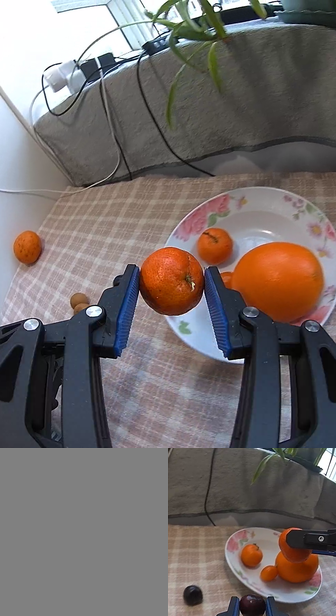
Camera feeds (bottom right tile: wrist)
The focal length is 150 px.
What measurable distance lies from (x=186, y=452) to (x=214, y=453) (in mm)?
59

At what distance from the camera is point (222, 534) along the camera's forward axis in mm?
319

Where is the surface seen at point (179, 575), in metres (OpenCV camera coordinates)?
(-0.110, 0.062, 0.198)

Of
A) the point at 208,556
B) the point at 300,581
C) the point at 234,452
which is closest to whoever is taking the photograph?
the point at 300,581

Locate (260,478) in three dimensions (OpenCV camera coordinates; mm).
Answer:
(21, -131, 339)

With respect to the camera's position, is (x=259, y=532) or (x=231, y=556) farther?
(x=259, y=532)

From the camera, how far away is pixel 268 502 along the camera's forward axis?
0.390 metres

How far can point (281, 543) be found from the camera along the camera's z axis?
6.35 inches

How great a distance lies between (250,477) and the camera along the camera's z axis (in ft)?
1.084

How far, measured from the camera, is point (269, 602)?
102mm

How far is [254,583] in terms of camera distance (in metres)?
0.200

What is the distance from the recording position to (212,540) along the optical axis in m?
0.293

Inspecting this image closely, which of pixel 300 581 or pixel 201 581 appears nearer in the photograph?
pixel 201 581

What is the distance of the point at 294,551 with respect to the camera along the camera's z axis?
0.151 metres

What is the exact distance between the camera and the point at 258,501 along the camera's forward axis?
37.7cm

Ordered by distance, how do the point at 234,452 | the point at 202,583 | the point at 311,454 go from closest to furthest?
the point at 202,583 → the point at 234,452 → the point at 311,454

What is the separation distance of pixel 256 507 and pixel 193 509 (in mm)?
158

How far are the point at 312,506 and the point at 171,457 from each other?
14.46 inches

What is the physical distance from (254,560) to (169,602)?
0.476 ft

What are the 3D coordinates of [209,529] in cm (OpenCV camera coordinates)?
(-9.6, -0.9, 32.4)

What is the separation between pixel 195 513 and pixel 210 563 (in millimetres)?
147

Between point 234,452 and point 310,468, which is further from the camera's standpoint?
point 310,468

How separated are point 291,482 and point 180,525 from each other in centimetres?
29.2
